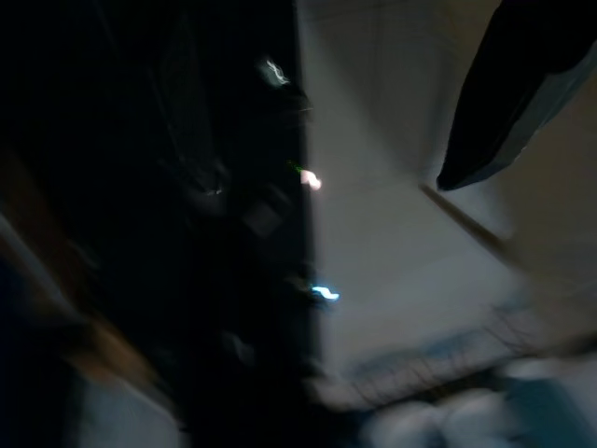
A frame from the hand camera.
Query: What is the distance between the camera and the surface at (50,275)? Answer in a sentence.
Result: From the lens, the surface at (50,275) is about 88.9 cm away.
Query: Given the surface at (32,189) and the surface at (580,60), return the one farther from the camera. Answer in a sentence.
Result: Between the surface at (32,189) and the surface at (580,60), the one lying at greater depth is the surface at (32,189).
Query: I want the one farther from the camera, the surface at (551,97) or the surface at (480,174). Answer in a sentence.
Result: Of the surface at (551,97) and the surface at (480,174), the camera is farther from the surface at (480,174).
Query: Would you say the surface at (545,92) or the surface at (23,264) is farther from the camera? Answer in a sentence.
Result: Of the surface at (545,92) and the surface at (23,264), the one farther from the camera is the surface at (23,264).
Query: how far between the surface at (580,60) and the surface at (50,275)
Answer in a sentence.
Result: distance from the surface at (580,60) to the surface at (50,275) is roughly 105.8 cm
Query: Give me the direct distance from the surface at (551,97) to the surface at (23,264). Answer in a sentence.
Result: As the crow flies, the surface at (551,97) to the surface at (23,264) is 105.7 cm.
